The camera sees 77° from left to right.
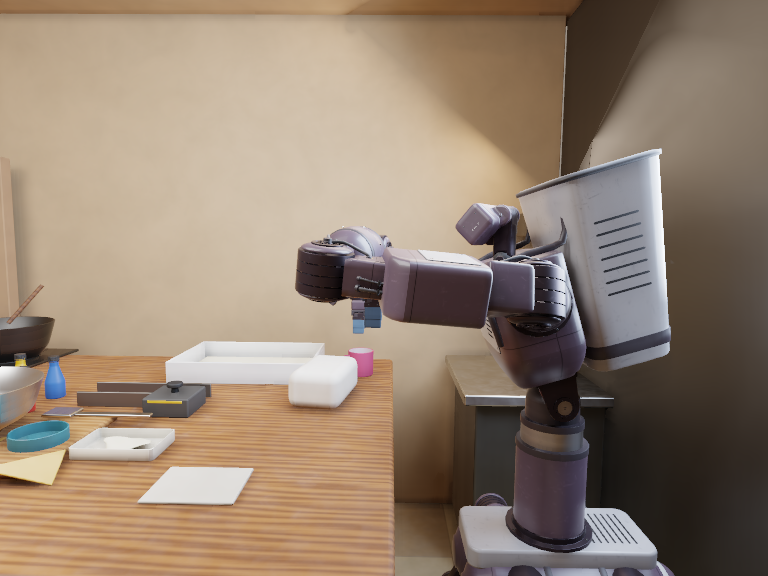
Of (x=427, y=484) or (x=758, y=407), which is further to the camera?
(x=427, y=484)

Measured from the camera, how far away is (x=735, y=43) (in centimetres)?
110.7

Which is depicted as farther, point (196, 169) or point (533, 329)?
point (196, 169)

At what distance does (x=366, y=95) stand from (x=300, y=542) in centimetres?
188.9

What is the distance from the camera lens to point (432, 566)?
6.254 feet

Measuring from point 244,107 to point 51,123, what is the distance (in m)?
0.89

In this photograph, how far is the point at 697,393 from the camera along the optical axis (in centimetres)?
122.9

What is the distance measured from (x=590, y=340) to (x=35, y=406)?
4.904 ft

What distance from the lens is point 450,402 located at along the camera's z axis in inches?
90.99

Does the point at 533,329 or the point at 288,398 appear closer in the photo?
the point at 533,329

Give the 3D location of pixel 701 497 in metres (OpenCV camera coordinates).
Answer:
(0.792, 0.523, 1.208)

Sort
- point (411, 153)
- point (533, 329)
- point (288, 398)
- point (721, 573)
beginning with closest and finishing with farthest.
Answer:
point (533, 329) < point (721, 573) < point (288, 398) < point (411, 153)

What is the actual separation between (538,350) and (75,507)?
0.92m

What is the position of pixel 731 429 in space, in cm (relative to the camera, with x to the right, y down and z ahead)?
(79.3, 32.3, 110.5)

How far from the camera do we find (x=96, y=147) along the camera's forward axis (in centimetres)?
222.0

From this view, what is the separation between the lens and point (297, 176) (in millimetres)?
2219

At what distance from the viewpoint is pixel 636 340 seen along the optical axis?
0.98 meters

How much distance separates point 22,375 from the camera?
1.32 metres

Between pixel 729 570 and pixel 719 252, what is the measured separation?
0.73 meters

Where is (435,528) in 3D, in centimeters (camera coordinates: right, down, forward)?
(23.0, 107.2, 215.9)

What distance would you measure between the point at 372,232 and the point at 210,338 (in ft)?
4.99

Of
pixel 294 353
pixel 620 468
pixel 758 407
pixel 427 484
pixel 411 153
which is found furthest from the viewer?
pixel 427 484

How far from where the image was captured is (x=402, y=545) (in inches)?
80.15
